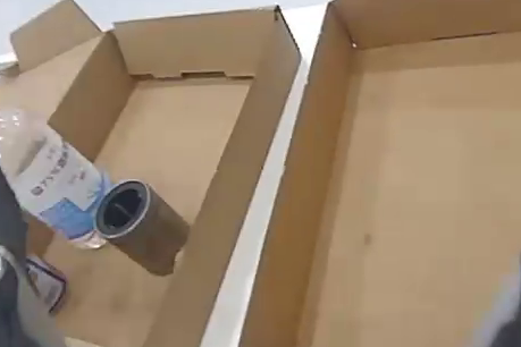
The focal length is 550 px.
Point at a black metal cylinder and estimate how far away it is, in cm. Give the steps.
Position in the image: (140, 222)
Endpoints: (123, 253), (163, 199)
Span in pixels = √((163 − 123)² + (253 − 199)²) = 67 px
Physical span ≈ 4.9 cm
Distance from the camera = focal length × physical span ÷ span in pixels = 550 × 4.9 ÷ 67 = 40.2 cm
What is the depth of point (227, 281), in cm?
42.0
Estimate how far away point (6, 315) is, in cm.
7.8
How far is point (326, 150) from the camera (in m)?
0.440
